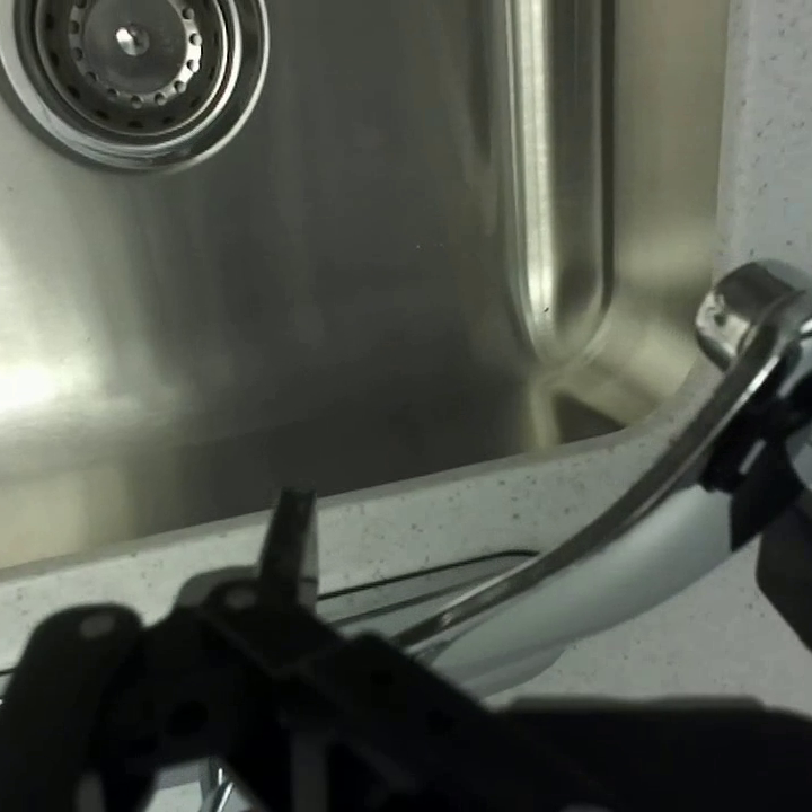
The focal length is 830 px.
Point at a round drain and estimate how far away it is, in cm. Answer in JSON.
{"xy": [132, 71], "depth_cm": 39.2}
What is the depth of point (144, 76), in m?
0.394
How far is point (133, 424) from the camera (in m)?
0.422
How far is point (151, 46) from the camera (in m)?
0.391
